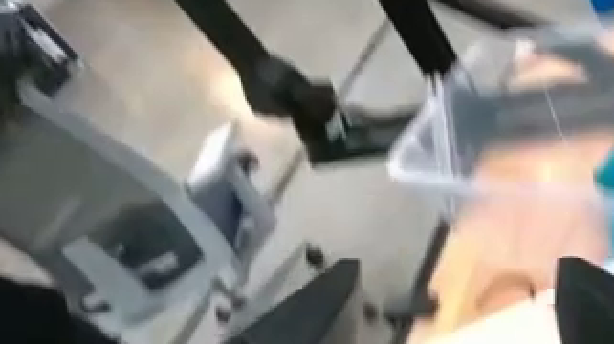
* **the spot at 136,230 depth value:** 157 cm.
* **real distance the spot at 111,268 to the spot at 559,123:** 127 cm.
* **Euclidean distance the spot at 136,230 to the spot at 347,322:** 154 cm.
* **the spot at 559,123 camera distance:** 62 cm.
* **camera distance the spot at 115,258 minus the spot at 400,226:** -53 cm.
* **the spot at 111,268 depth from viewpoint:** 161 cm.
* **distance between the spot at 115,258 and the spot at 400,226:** 96 cm.
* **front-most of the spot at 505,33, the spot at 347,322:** The spot at 347,322.
